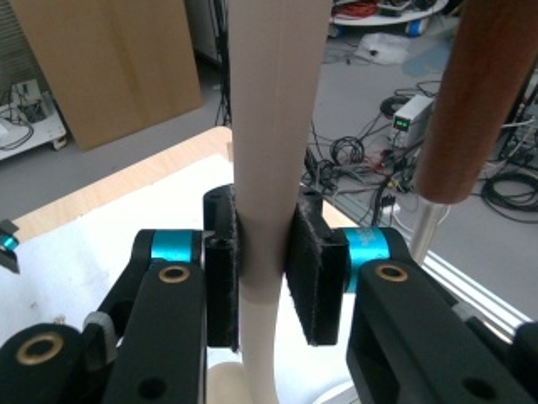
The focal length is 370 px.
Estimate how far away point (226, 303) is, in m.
0.083
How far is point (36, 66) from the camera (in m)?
2.316
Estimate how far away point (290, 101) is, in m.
0.071
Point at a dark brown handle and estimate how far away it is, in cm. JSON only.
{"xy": [503, 24], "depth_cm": 7.7}
